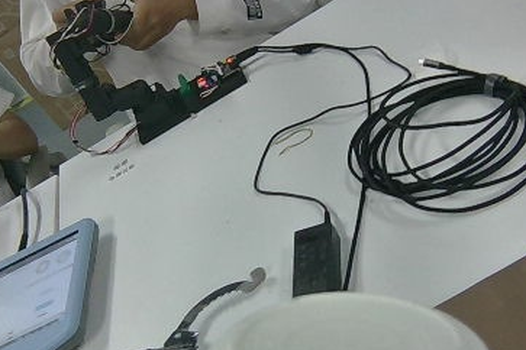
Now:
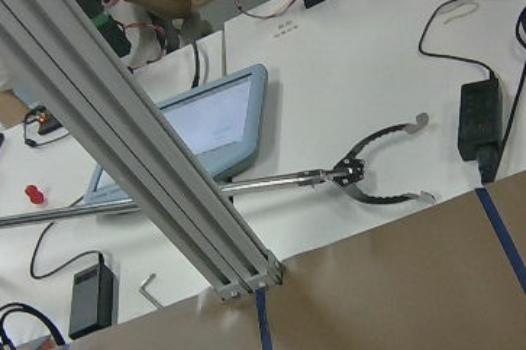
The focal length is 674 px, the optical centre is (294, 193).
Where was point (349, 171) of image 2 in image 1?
[181, 348]
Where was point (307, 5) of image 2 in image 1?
[143, 140]
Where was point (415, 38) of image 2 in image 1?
[250, 173]
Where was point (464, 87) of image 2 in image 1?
[297, 235]
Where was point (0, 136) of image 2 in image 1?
out of view
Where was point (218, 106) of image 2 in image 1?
[41, 274]
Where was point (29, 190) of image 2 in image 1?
out of view
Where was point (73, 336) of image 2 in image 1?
out of view
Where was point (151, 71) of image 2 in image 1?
out of view
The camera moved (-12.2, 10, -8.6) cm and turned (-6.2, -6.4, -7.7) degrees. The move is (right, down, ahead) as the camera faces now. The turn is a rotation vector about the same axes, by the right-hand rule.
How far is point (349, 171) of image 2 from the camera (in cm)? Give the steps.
Match in image 1: (181, 348)
Lens distortion: small
With the camera's turn undone = (181, 348) rotated by (6.2, 6.4, 7.7) degrees = (244, 260)
Shift in x = 244 - 349 = -105 px
Pixels from centre = 244 - 294 = -50 px
Depth = (focal length · move right - pixels from centre · move ahead) / shift = (674 · (-12.2) - (-50) · (-8.6)) / (-105) = (-8222.8 - 430) / (-105) = -8652.8 / (-105) = 82.4 cm
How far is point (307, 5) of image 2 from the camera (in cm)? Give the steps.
Match in image 1: (143, 140)
Lens distortion: small
With the camera's turn undone = (143, 140) rotated by (6.2, 6.4, 7.7) degrees = (232, 53)
Shift in x = 232 - 307 = -75 px
Pixels from centre = 232 - 294 = -62 px
Depth = (focal length · move right - pixels from centre · move ahead) / shift = (674 · (-12.2) - (-62) · (-8.6)) / (-75) = (-8222.8 - 533.2) / (-75) = -8756 / (-75) = 116.7 cm
